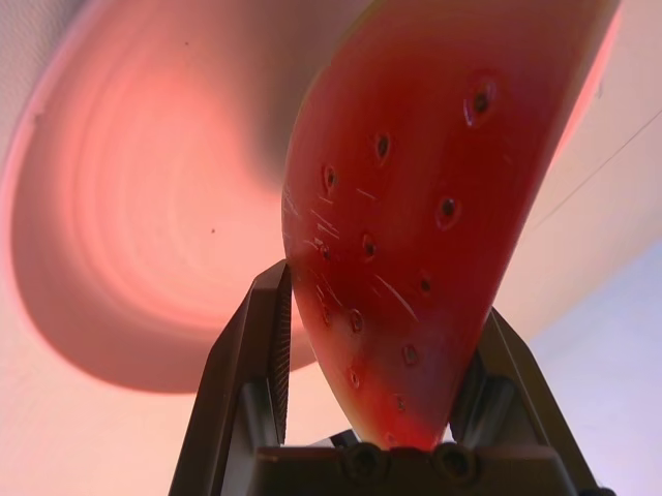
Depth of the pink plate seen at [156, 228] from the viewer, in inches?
Somewhere near 5.0 in.
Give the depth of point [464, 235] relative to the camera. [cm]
That's 6.9 cm.
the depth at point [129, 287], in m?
About 0.137 m.
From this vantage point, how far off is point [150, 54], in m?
I'd say 0.093 m.
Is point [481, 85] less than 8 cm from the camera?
yes
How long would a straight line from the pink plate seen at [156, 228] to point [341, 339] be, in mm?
My estimate is 67 mm.
